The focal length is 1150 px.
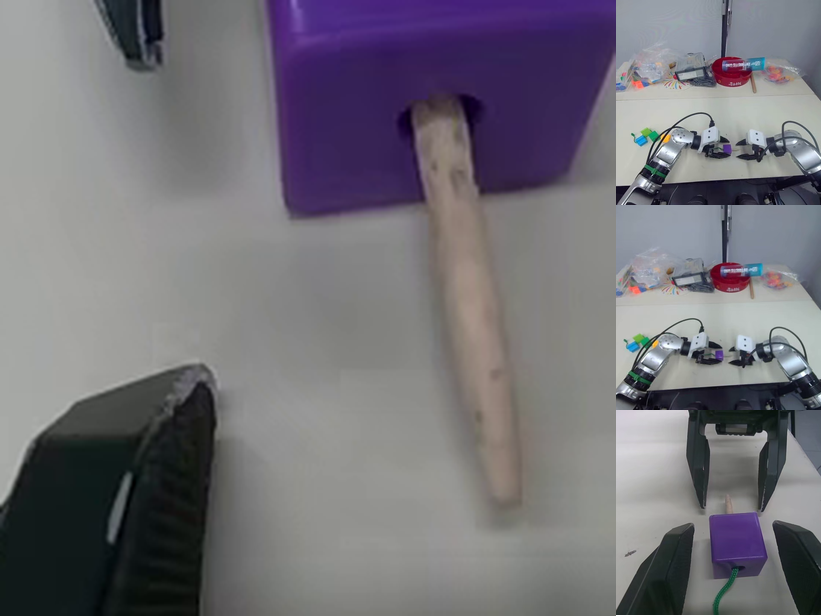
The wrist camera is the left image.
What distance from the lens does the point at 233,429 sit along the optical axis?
0.10m

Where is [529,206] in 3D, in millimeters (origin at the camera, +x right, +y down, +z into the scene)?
(21, -10, 109)

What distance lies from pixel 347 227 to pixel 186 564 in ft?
0.12

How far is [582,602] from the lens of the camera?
9.4 cm

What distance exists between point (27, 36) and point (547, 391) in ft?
0.21

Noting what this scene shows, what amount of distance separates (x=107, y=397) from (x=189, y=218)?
0.066 feet

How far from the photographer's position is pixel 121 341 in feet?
0.35

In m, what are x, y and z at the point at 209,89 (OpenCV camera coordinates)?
(-0.010, -0.022, 0.115)

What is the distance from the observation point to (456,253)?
96mm

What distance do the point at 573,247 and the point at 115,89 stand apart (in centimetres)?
4.8

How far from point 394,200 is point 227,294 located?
0.02m

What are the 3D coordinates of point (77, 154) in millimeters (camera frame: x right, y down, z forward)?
(-22, -15, 113)

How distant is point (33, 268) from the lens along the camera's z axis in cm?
10.9

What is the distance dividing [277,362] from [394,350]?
11 millimetres

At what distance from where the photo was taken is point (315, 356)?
0.10 m

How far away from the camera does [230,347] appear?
0.348ft

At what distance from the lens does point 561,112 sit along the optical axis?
100mm

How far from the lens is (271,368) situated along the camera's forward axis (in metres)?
0.10
